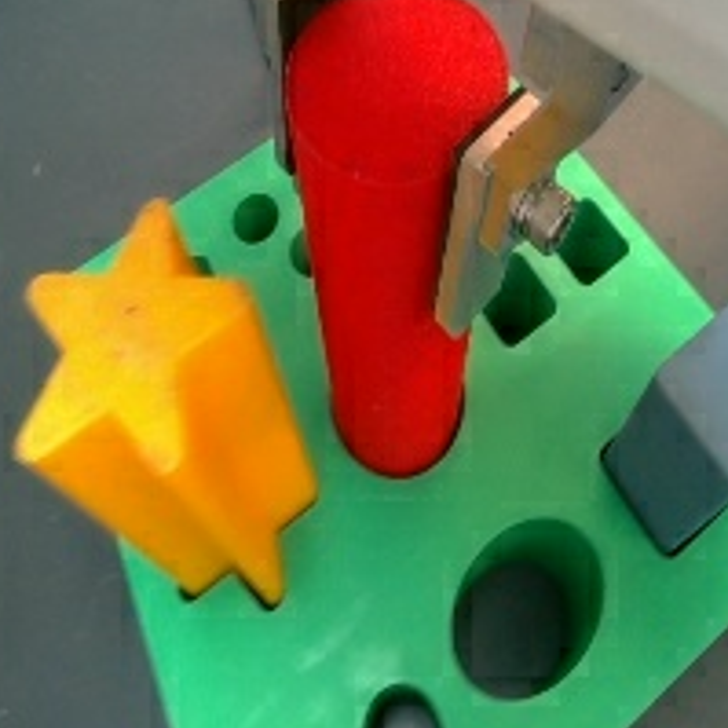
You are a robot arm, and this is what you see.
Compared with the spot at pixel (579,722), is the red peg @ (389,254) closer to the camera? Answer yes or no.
Yes

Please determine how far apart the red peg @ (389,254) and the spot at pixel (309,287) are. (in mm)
About 122 mm

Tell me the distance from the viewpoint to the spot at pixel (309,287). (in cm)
About 24.6 cm

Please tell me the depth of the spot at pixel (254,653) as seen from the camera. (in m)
About 0.196 m

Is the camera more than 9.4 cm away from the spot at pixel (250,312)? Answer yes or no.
Yes

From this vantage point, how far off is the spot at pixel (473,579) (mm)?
About 229 mm

